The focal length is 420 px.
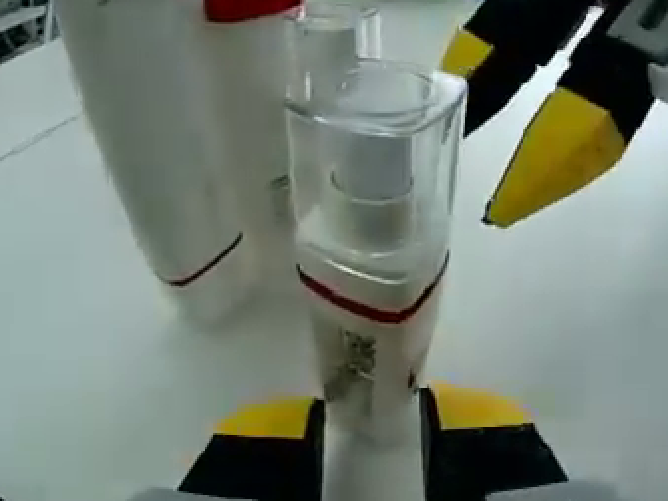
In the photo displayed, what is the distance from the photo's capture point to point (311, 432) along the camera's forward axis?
0.303 ft

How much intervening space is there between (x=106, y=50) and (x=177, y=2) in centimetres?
2.8

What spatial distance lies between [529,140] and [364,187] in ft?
0.23

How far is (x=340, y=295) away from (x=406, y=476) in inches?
3.37

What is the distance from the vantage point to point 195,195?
0.14 meters

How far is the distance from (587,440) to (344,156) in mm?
146

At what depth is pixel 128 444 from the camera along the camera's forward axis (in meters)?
0.14

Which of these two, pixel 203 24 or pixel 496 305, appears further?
pixel 496 305

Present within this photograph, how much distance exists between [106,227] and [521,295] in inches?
9.34

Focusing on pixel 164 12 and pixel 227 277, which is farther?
pixel 227 277

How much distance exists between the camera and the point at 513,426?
0.262 ft

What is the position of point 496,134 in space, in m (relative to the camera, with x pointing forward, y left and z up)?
(0.302, -0.126, 0.089)

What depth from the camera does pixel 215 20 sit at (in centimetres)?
12.1

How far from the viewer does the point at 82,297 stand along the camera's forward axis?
19.4 cm

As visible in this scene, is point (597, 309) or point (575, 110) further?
point (597, 309)

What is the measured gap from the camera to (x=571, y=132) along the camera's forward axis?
0.323 feet

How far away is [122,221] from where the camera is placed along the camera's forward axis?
23.9cm

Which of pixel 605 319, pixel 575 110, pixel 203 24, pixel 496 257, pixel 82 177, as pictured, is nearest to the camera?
pixel 575 110

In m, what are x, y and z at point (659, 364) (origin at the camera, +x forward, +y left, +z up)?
(0.146, -0.146, -0.058)

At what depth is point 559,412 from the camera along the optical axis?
0.462 feet

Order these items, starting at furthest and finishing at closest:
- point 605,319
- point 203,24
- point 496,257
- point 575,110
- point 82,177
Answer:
point 82,177, point 496,257, point 605,319, point 203,24, point 575,110

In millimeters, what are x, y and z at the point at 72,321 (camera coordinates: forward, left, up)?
(182, 132, -39)

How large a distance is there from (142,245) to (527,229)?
19.5cm
